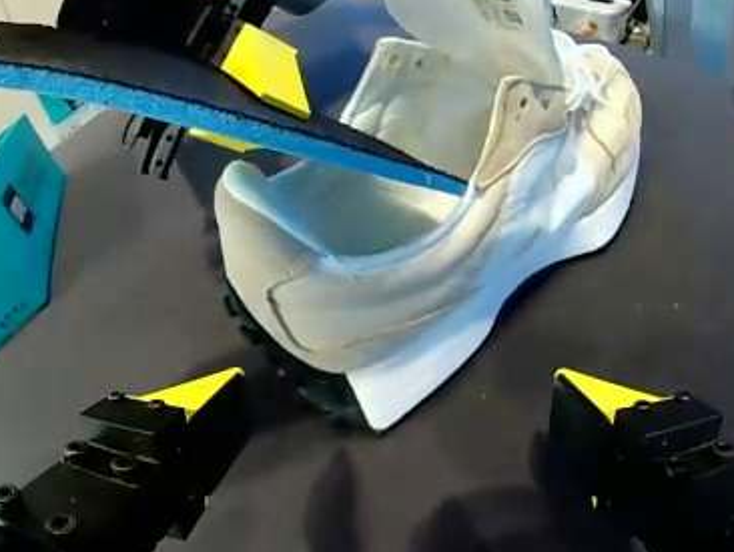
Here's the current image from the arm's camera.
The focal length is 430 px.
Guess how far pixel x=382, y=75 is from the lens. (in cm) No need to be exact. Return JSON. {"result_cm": 18}
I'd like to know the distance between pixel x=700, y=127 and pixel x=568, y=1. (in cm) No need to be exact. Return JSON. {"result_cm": 218}
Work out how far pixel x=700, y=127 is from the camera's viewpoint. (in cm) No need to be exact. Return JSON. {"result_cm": 24}
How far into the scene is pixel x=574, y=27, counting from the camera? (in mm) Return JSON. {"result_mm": 1740}
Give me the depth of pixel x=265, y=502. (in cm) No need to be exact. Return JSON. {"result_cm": 18}
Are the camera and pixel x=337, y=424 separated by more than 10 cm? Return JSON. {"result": true}
